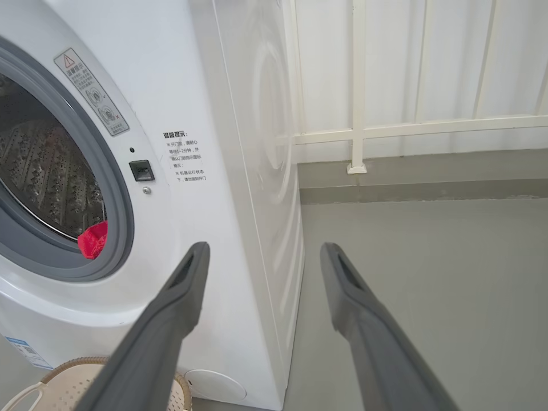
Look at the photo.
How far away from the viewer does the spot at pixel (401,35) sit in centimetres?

Approximately 109.0 cm.

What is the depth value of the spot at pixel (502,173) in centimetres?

Somewhere near 107.1 cm.

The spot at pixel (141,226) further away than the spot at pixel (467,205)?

No.

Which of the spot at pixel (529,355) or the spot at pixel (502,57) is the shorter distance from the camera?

The spot at pixel (529,355), I think.

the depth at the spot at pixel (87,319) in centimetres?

Depth: 44.2 cm.

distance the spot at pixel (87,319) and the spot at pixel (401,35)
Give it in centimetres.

~130.7 cm

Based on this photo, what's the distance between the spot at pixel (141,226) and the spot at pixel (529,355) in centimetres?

About 76.0 cm, straight-line.

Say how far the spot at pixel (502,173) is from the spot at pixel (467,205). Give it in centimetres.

Approximately 18.1 cm.

